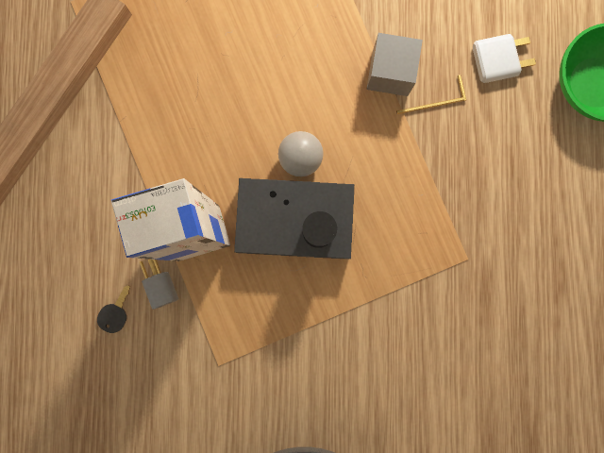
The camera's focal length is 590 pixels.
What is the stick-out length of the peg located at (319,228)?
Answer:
42 mm
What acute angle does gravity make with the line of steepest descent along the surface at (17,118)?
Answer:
90°
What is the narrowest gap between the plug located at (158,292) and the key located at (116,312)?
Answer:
18 mm
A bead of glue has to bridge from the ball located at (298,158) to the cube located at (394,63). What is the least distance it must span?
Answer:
74 mm
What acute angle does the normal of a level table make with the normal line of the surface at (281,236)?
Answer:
0°
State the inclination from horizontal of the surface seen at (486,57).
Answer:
2°
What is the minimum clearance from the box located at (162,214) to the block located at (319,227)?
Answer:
7 mm
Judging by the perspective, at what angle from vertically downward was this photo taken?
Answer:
4°
